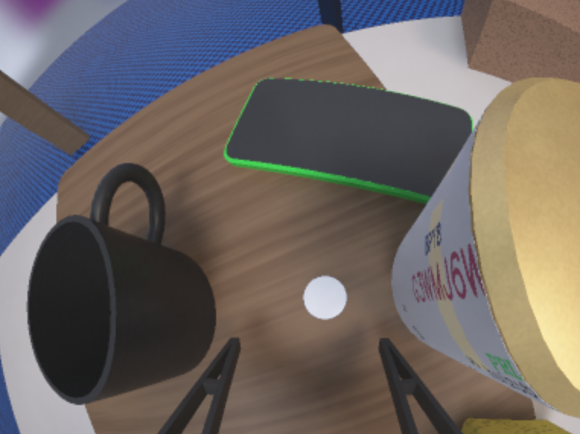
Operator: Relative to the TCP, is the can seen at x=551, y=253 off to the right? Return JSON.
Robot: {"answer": true}
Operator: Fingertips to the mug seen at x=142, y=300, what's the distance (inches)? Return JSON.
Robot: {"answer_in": 3}
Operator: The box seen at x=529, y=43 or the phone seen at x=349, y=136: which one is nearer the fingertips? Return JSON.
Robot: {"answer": "phone"}
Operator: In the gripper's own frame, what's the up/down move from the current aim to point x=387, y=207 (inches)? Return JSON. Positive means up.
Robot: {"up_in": 2}
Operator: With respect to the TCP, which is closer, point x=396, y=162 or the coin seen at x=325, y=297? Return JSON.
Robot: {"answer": "coin seen at x=325, y=297"}
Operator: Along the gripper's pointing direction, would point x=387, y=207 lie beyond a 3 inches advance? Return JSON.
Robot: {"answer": false}
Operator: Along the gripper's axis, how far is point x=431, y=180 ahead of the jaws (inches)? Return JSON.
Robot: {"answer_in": 2}
